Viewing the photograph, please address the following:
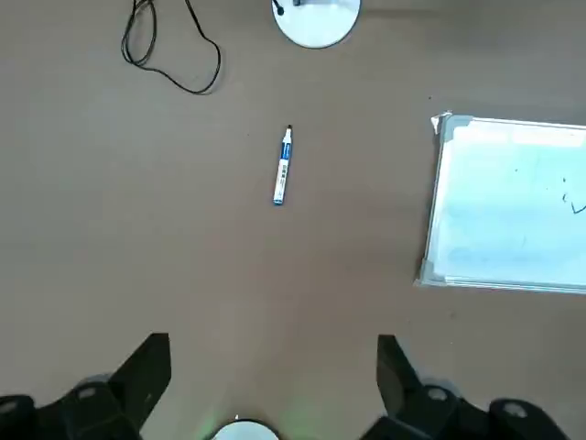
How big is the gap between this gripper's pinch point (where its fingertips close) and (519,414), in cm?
9.4

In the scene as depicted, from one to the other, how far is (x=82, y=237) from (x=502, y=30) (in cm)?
79.7

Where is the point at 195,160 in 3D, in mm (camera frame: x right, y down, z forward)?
(-171, -111, 613)

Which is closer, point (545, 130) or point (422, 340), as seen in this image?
point (545, 130)

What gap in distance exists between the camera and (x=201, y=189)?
2.040 feet

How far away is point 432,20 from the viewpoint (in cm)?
56.8

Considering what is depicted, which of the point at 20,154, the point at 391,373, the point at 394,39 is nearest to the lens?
the point at 391,373

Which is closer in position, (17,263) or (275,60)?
(275,60)

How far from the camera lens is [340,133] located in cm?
60.3

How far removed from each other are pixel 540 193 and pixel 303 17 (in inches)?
19.59

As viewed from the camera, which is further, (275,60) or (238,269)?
(238,269)

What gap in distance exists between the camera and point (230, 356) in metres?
0.68

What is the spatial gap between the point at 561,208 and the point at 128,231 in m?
0.77

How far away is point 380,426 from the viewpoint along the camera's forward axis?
0.251 ft

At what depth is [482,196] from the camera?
61.0cm

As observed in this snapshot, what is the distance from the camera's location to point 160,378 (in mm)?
131

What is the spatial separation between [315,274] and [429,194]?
247 mm

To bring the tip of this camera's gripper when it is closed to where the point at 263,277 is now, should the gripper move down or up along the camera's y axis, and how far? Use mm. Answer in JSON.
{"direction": "down", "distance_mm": 45}

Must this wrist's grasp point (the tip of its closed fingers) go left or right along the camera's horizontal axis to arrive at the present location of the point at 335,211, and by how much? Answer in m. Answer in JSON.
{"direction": "right", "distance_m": 0.080}

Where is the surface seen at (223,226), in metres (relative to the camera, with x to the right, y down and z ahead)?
(-0.126, 0.003, 0.633)

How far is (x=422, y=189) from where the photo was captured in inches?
24.38

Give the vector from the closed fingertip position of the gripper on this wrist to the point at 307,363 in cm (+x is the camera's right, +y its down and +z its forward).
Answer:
(3.3, 21.5, 52.6)

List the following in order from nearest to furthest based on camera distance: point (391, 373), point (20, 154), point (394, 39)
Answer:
point (391, 373) → point (394, 39) → point (20, 154)

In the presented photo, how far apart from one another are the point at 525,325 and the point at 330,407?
40.4cm

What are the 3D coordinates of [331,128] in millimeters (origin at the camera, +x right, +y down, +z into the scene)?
(63, -163, 602)

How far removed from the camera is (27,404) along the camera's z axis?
94mm

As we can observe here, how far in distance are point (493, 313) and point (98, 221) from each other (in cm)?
74.4
